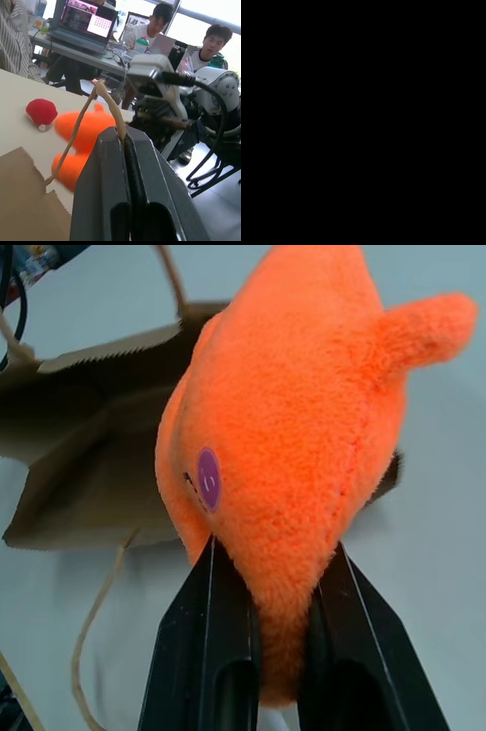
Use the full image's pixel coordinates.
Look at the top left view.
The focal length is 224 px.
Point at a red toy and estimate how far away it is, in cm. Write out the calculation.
Position in the image: (42, 112)
Endpoints: (33, 99), (51, 123)
Size in pixels = √((51 - 33)² + (123 - 99)²) = 30 px
Actual size ≈ 6.5 cm
Depth = focal length · actual size / size in pixels = 224 · 6.5 / 30 = 48.5 cm
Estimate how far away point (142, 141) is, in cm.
7.6
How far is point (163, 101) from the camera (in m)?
0.236
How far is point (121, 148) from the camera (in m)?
0.073
